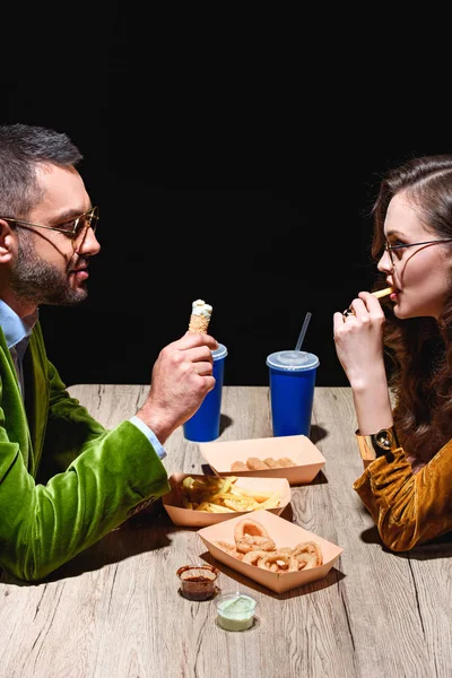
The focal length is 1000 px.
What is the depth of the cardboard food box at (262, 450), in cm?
271.5
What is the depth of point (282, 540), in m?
2.18
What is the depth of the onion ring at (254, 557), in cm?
211.3
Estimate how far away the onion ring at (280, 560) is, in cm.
210.4
